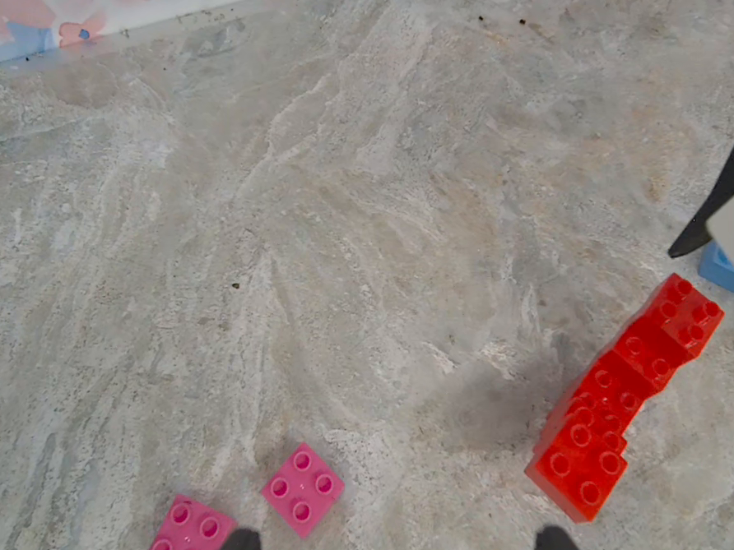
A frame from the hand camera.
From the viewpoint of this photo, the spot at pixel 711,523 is 313 millimeters away.
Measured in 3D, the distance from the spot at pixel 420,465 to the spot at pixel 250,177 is 216 millimeters.
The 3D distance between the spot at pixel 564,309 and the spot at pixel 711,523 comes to 138 millimeters.
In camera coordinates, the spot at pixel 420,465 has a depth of 321 millimeters.
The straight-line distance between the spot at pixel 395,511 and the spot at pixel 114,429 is 162 millimeters.
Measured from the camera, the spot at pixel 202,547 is 283 millimeters away.
